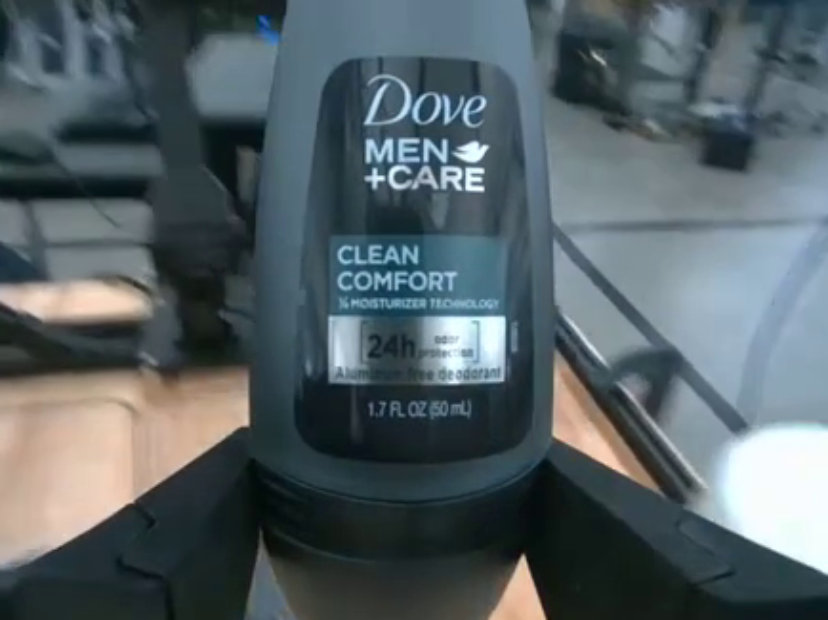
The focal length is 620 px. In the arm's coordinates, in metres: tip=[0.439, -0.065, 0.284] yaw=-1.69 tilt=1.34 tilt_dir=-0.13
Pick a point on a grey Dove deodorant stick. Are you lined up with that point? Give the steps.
Grey Dove deodorant stick: pixel (401, 287)
Spot straight below the gripper: (402, 452)
Offset right in the image ≈ -0.003 m
Offset up in the image ≈ -0.006 m (measured in the arm's xy plane; from this camera angle, the point appears above the landing spot)
Image right, in the arm's axes = (cos(yaw), sin(yaw)) = (cos(-1.69), sin(-1.69)) = (-0.119, -0.993)
Image up, in the arm's axes = (-sin(yaw), cos(yaw)) = (0.993, -0.119)
Move = offset right × image right + offset up × image up = -0.003 × (-0.119, -0.993) + (-0.006) × (0.993, -0.119) = (-0.006, 0.004) m
Goal = tip + move = (0.439, -0.065) + (-0.006, 0.004) = (0.433, -0.061) m
Length of the move = √((-0.006)² + 0.004²) = 0.007 m
Lined up (within 0.02 m)? 0.007 < 0.02, so yes
